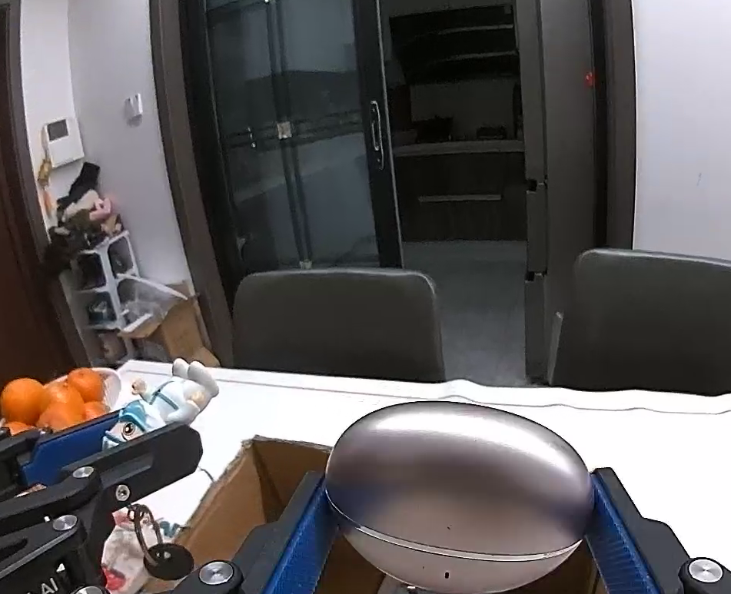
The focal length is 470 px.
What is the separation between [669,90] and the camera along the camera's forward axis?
3.144 ft

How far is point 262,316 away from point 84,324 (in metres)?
1.512

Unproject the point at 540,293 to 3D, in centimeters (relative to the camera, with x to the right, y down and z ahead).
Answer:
(61.2, -1.8, 158.7)

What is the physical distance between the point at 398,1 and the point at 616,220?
8.586 feet

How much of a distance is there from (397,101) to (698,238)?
2.525m

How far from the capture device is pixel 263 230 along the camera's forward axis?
172.8 cm

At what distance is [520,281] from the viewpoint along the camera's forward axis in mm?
2611

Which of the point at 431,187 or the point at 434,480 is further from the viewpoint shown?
the point at 431,187

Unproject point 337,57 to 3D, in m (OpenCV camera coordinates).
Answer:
(-0.119, -0.758, 1.368)

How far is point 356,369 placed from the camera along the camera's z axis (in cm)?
68.6

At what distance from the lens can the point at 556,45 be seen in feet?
3.991

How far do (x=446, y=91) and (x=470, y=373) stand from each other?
6.985 feet

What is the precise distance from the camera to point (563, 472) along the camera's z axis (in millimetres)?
82

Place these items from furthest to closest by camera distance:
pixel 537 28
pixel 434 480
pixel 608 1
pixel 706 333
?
pixel 537 28 > pixel 608 1 > pixel 706 333 > pixel 434 480

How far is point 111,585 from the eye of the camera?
1.042 feet

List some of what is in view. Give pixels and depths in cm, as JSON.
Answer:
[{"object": "box", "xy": [236, 503], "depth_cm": 27.6}, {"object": "silver egg-shaped case", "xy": [459, 503], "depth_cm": 8.5}]

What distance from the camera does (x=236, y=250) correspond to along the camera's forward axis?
5.906 feet

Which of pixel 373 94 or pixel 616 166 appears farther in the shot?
pixel 373 94
